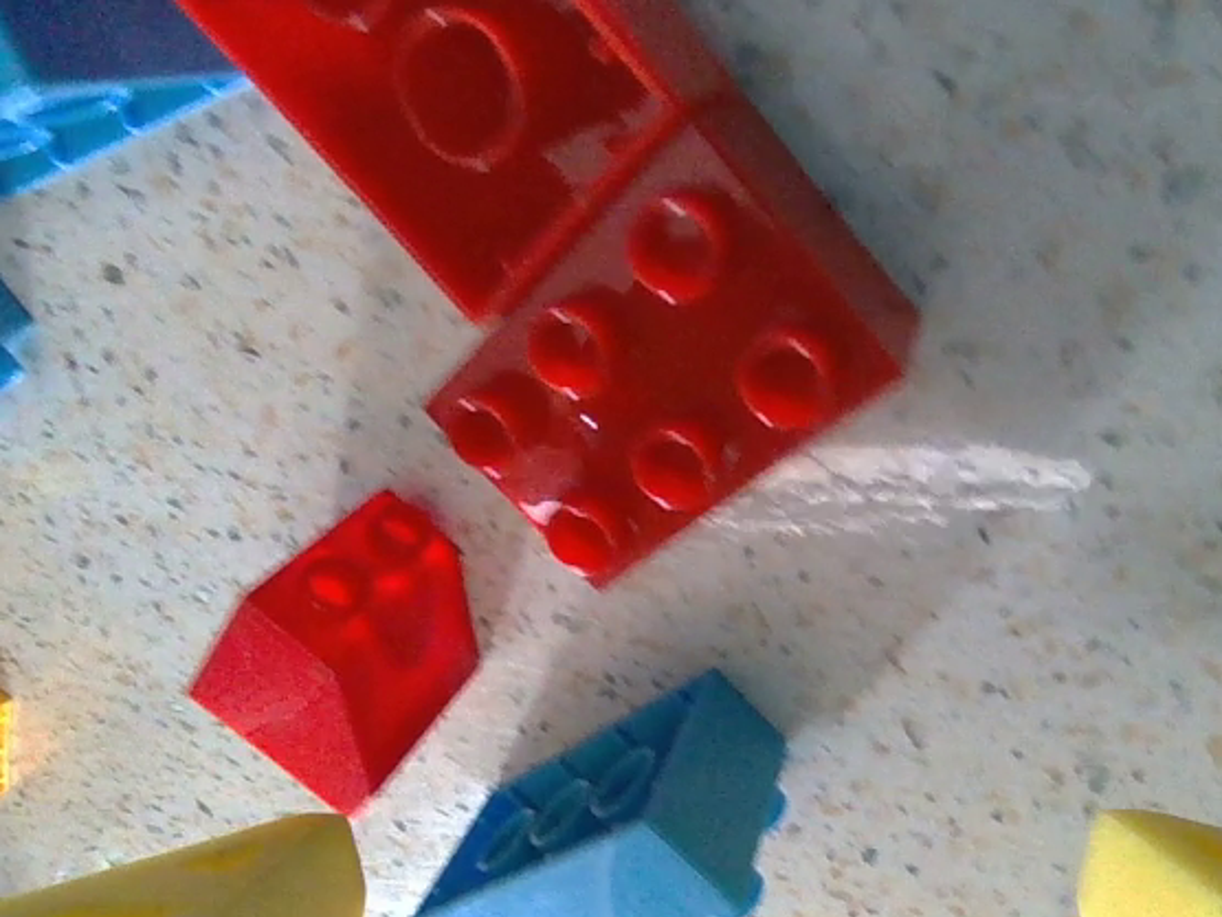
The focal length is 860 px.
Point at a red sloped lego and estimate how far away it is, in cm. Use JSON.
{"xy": [335, 665], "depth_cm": 11.5}
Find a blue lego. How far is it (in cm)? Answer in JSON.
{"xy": [618, 845], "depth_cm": 11.4}
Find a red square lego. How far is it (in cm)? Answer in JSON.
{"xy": [475, 119], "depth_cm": 8.0}
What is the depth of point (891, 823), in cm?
14.1
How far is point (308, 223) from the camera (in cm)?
11.7
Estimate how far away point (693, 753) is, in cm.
12.2
